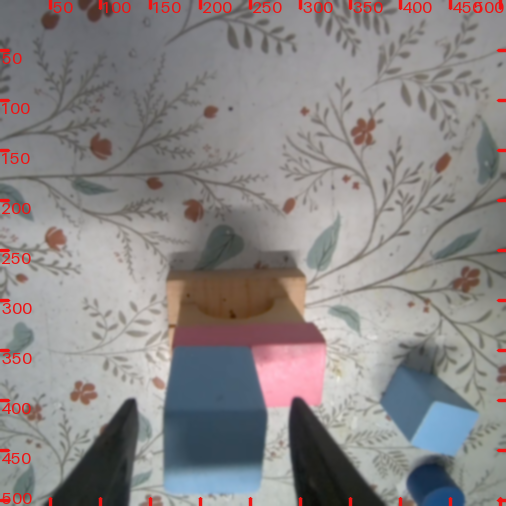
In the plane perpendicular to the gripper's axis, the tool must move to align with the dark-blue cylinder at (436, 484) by 15.3 cm right and 12.9 cm down.
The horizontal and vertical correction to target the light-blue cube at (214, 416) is 0.1 cm right and 1.3 cm up.
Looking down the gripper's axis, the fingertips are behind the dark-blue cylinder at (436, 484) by 4.3 cm.
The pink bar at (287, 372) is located 3.6 cm from the end effector's fingertips.
